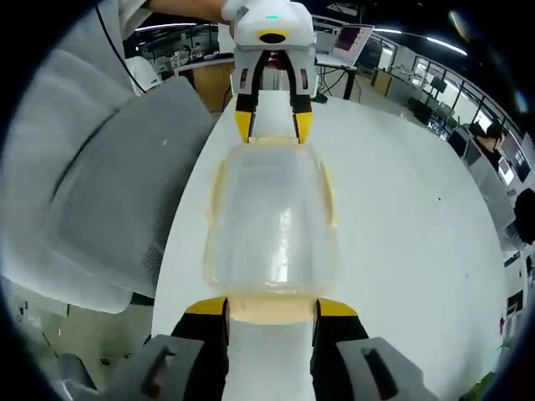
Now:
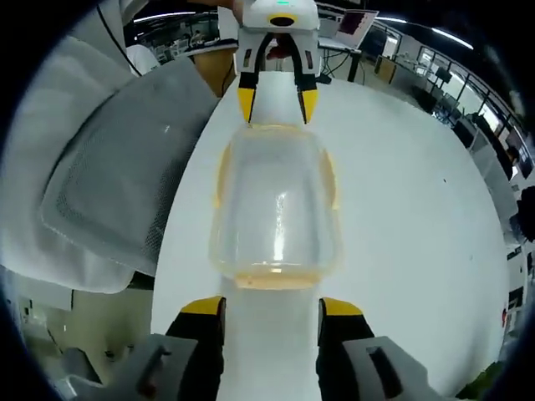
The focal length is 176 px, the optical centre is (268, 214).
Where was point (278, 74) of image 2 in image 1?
[276, 93]
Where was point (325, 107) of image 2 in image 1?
[322, 123]
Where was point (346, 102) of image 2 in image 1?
[343, 117]
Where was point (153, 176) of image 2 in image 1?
[153, 193]
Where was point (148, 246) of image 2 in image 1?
[147, 262]
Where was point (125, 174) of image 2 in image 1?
[125, 190]
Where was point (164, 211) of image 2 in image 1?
[163, 228]
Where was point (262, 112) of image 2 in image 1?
[260, 130]
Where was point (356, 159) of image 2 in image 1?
[353, 175]
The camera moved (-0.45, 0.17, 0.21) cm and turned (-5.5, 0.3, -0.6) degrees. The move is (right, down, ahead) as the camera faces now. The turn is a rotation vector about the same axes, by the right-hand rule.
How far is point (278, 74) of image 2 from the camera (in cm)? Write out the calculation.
Match in image 1: (276, 93)
Lens distortion: too large to triangulate
Depth by eye ≈ 48.3 cm
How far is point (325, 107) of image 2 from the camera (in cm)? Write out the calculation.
Match in image 1: (322, 123)
Lens distortion: too large to triangulate
Depth by eye ≈ 36.5 cm
